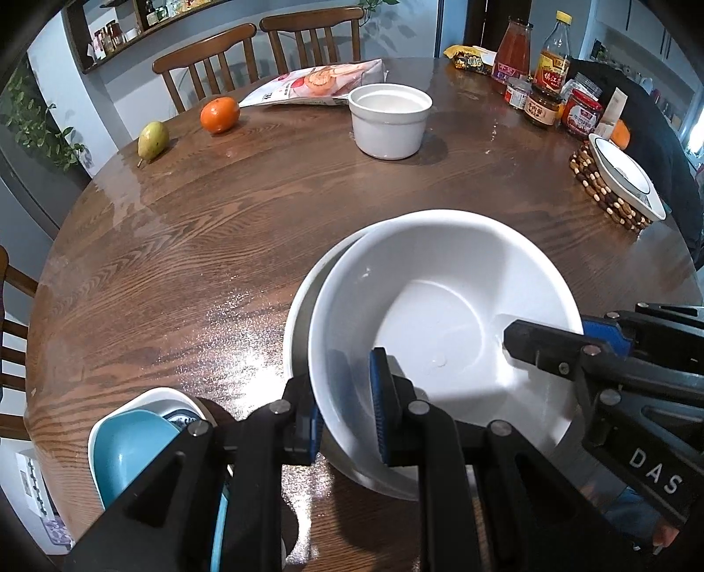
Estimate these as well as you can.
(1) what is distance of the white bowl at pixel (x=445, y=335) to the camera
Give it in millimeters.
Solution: 135
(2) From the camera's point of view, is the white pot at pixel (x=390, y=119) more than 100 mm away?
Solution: Yes
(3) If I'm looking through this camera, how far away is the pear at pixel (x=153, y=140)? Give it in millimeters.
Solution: 287
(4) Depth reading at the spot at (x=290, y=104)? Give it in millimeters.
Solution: 347
